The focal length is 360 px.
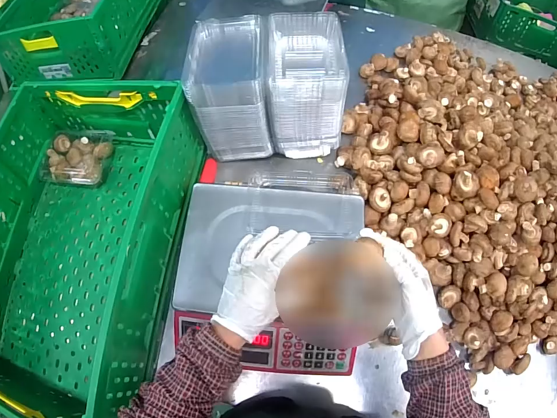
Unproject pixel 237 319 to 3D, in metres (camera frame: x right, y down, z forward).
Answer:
(-0.047, 0.130, 0.403)

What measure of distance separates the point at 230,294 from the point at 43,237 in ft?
1.643

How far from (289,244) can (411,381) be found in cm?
23.8

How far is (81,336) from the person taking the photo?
56.9 centimetres

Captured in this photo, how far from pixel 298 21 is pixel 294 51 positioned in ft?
0.195

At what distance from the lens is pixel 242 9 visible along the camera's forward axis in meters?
0.784

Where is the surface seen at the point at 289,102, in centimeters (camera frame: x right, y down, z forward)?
(1.8, -17.2, 55.9)

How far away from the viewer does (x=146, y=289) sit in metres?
0.511

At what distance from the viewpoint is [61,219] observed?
26.04 inches

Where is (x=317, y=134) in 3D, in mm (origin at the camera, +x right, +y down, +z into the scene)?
(71, -136, 640)

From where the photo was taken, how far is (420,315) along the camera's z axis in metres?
0.378

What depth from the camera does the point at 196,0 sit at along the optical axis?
96.7cm

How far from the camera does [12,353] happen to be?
53.1 cm

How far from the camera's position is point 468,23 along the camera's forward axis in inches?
55.23

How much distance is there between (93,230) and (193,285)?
0.286 meters

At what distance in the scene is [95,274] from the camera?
2.031ft

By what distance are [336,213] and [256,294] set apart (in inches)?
8.88
